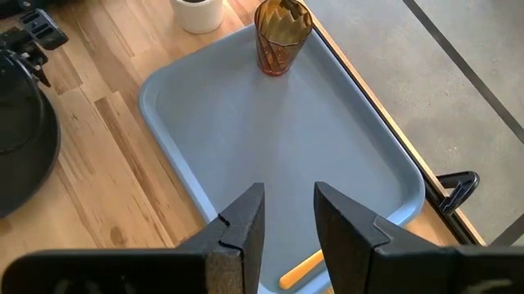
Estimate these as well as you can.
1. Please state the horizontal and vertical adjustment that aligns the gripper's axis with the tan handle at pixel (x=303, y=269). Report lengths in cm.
right by 4.6 / down by 27.2
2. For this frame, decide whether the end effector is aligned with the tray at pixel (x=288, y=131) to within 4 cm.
no
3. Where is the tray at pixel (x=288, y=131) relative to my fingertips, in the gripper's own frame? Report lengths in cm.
right by 2.7 / down by 8.5 / forward by 36.6
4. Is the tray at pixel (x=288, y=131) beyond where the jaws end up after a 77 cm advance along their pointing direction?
no
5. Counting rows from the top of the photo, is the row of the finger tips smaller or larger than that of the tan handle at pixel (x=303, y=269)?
smaller
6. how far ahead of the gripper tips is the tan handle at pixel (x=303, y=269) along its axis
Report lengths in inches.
9.1
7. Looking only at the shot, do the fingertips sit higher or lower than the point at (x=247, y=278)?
higher
